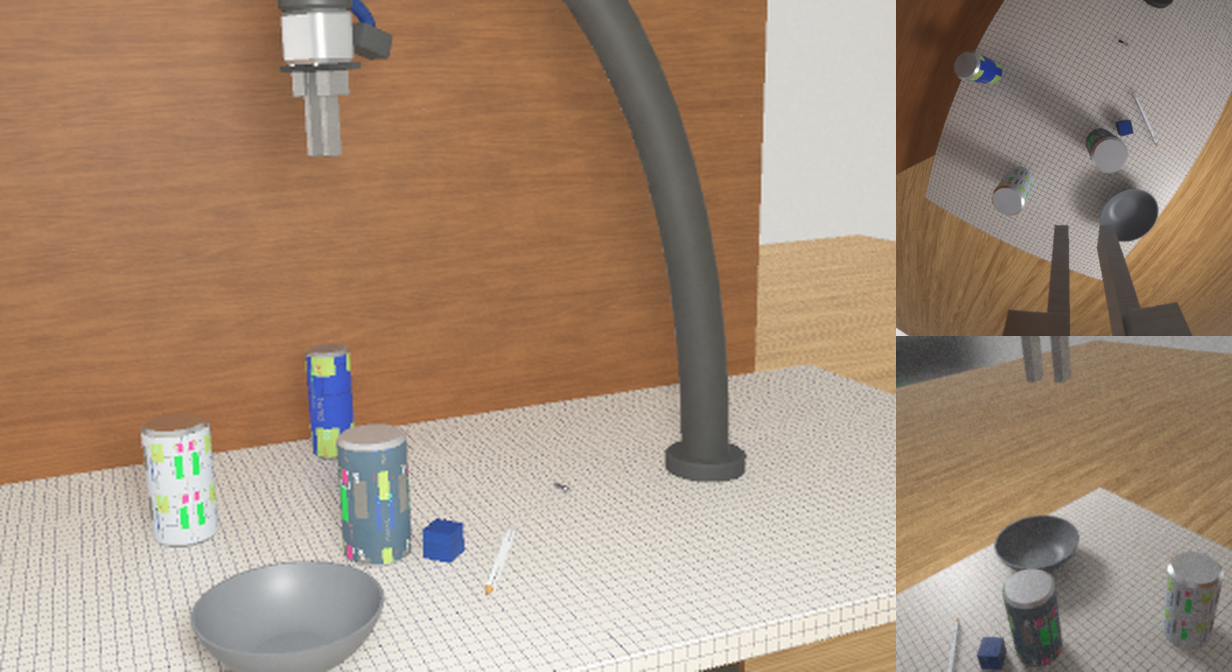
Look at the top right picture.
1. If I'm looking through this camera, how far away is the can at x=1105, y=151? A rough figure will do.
35 centimeters
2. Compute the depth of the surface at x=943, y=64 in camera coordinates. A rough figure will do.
51 centimeters
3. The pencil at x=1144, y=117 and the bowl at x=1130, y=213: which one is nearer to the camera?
The pencil
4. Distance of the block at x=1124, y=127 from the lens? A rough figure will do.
43 centimeters
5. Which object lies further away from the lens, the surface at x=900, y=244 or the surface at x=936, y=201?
The surface at x=900, y=244
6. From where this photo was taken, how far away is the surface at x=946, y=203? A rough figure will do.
53 centimeters
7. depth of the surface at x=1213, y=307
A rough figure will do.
166 centimeters
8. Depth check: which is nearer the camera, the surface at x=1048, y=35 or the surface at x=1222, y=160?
The surface at x=1048, y=35
